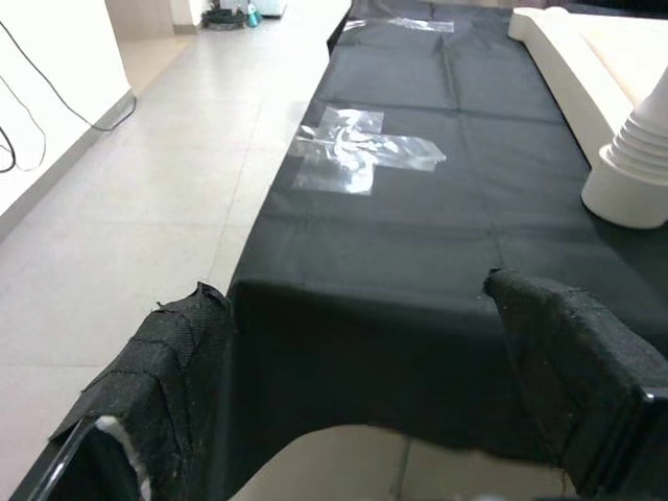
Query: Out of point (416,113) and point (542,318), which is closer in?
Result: point (542,318)
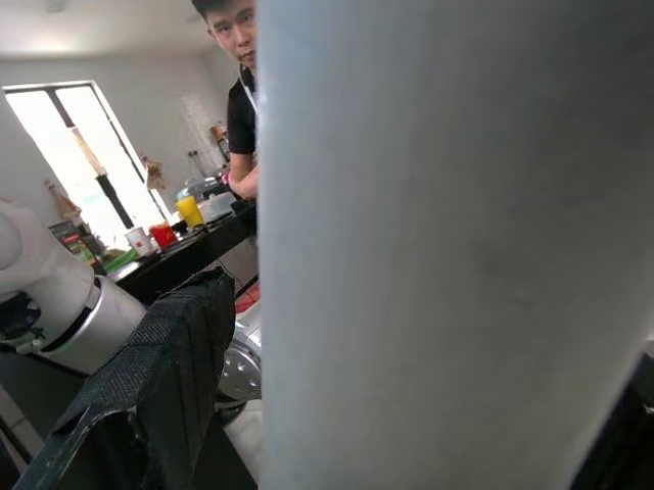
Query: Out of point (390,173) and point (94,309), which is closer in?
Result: point (390,173)
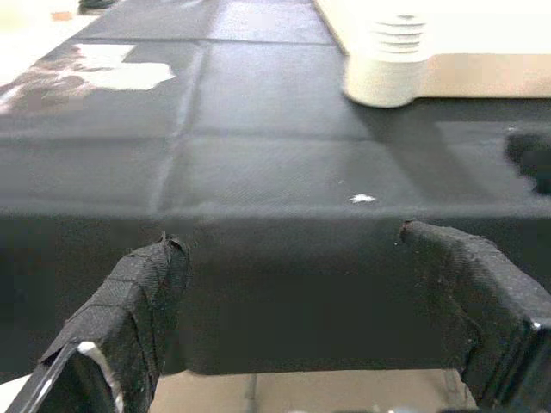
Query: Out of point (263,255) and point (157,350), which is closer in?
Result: point (157,350)
